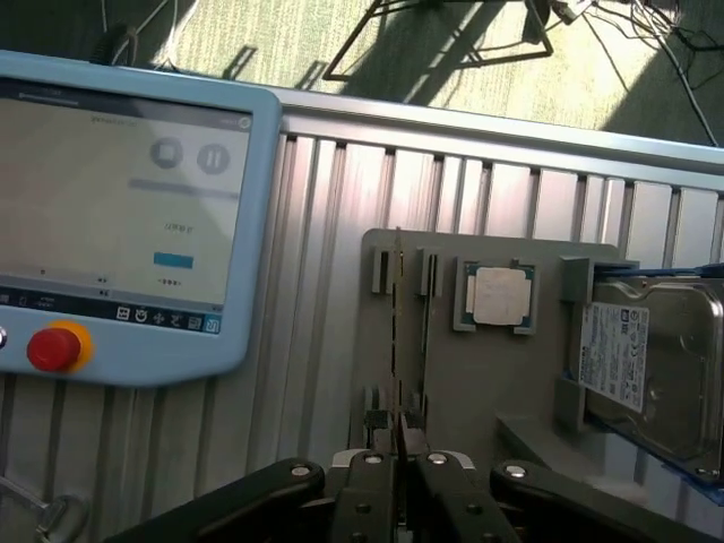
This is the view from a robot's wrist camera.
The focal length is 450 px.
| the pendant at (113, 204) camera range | 12.7 inches |
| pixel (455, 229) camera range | 14.1 inches |
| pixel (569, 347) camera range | 13.8 inches |
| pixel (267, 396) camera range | 13.9 inches |
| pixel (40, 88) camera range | 12.6 inches |
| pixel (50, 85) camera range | 12.6 inches |
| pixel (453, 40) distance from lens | 46.9 inches |
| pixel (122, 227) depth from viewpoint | 12.7 inches |
